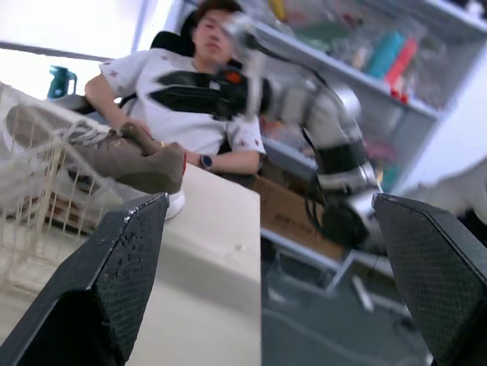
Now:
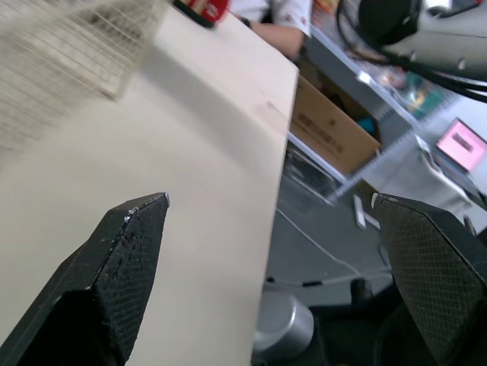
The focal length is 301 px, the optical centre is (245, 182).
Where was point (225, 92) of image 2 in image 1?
[195, 253]
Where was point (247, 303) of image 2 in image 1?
out of view
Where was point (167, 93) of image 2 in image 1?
hidden
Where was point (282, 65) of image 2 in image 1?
[245, 199]
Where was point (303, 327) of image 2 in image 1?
out of view
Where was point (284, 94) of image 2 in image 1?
[252, 229]
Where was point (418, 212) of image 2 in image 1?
on the gripper
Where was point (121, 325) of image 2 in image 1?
on the gripper
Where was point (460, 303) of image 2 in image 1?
on the gripper
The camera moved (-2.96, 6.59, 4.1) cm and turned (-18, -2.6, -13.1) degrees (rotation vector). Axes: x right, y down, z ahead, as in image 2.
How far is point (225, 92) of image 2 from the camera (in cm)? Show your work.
Same point in image 1: (195, 253)
Lens distortion: small
Without the rotation = (195, 253) rotated by (18, 2.6, 13.1) degrees = (206, 146)
Disparity in y = 146 - 92 = 54 px
Pixels from centre = 146 - 182 = -36 px
Depth = (focal length × move down - pixels from centre × move ahead) / disparity = (301 × 6.59 - (-36) × 4.1) / 54 = (1983.59 - (-147.6)) / 54 = 2131.19 / 54 = 39.5 cm
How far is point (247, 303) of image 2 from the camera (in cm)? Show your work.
Same point in image 1: out of view, so can't triangulate
Depth by eye ≈ 21.4 cm
